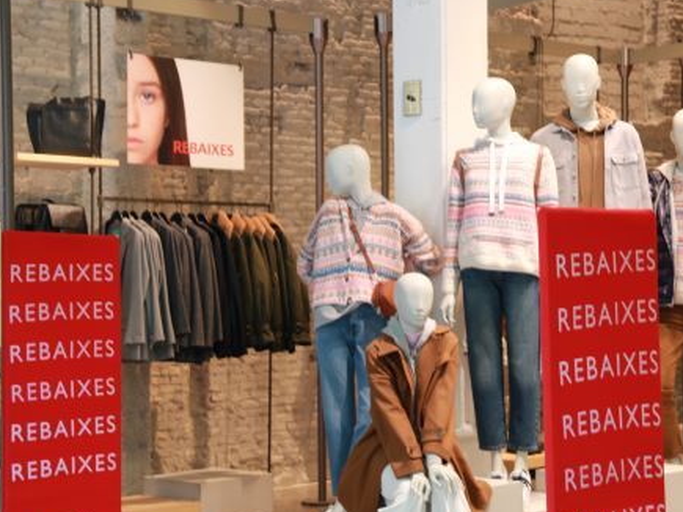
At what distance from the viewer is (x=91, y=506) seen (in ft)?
16.7

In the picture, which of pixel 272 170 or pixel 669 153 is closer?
pixel 272 170

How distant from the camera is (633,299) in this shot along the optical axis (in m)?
3.97

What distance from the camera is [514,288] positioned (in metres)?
6.26

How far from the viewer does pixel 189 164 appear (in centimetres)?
882

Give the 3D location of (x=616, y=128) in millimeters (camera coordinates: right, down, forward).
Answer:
(1171, -545, 6640)

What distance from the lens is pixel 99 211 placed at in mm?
8838

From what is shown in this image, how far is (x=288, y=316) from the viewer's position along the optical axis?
8808 millimetres

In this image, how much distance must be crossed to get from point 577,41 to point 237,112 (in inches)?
159

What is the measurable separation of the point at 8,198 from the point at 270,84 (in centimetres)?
352

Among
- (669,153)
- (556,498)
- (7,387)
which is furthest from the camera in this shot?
(669,153)

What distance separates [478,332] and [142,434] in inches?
145

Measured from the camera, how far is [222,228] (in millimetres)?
8693

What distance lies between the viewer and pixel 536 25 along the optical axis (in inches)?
471

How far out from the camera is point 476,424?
640 centimetres

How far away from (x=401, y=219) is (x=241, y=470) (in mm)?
3390

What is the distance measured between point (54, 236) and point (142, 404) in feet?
14.6

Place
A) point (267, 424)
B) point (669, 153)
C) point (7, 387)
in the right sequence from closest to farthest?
point (7, 387)
point (267, 424)
point (669, 153)

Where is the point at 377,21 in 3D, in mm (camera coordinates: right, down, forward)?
(208, -1351, 8995)

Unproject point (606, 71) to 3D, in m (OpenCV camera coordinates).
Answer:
(2.10, -1.46, 12.33)

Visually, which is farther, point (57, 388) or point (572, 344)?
point (57, 388)

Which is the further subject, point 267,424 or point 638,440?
point 267,424

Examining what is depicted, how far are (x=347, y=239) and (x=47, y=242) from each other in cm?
164
